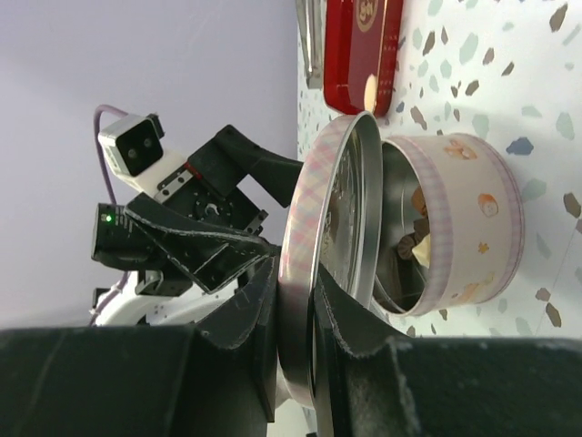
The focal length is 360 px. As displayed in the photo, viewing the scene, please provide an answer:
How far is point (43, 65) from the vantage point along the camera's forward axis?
0.625 metres

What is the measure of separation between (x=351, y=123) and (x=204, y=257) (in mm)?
191

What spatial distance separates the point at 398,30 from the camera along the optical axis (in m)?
0.333

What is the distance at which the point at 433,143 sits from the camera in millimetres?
243

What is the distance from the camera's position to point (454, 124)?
27.7cm

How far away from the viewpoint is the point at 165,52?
664 mm

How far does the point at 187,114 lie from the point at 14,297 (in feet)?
1.855

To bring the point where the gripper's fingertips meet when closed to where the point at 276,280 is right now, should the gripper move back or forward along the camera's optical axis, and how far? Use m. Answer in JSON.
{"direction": "back", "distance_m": 0.035}

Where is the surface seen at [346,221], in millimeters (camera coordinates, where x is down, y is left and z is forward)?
(-1, -28, 208)

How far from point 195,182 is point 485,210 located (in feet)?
0.819

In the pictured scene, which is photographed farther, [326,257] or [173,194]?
[173,194]

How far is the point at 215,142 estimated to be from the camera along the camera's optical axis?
0.351 metres

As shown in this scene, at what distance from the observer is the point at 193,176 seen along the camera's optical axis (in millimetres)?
340

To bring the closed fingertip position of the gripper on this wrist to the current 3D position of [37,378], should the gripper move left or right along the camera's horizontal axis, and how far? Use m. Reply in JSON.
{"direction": "left", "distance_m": 0.022}

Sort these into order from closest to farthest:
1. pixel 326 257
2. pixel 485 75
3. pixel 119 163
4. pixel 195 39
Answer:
1. pixel 326 257
2. pixel 485 75
3. pixel 119 163
4. pixel 195 39

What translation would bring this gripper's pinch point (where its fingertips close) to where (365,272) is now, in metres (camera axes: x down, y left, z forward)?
(0.013, -0.044, 0.076)

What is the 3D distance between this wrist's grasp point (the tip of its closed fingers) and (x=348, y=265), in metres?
0.074

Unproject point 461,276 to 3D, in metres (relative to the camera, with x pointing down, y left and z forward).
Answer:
(0.033, -0.102, 0.222)

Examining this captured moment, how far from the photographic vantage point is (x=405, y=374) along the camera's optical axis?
3.2 cm

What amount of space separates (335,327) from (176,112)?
28.54 inches

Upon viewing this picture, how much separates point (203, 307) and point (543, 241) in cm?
49.3

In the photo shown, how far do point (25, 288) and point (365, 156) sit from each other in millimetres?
889

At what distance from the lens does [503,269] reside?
0.755ft

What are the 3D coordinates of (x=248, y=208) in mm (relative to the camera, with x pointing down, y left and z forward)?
(-16, 51, 367)

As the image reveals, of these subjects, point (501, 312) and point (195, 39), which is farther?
point (195, 39)

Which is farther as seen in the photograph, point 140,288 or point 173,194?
point 140,288

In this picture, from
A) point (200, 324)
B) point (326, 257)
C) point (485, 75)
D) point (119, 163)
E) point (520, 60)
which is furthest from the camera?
point (119, 163)
